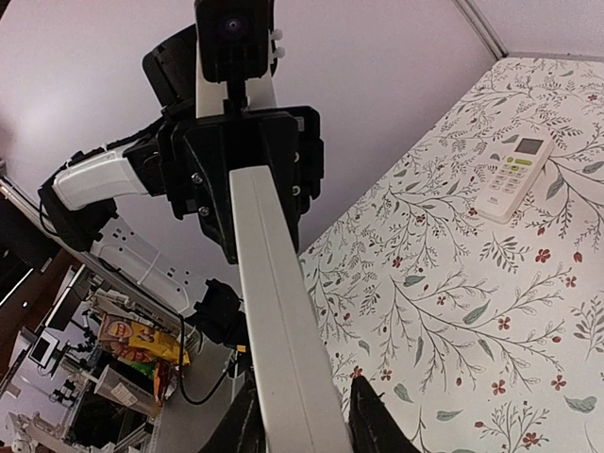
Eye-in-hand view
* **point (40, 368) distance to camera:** 231.5 centimeters.
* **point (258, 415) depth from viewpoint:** 7.7 centimeters.
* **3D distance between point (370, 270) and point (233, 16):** 40.2 centimeters.
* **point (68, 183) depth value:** 34.0 centimeters.
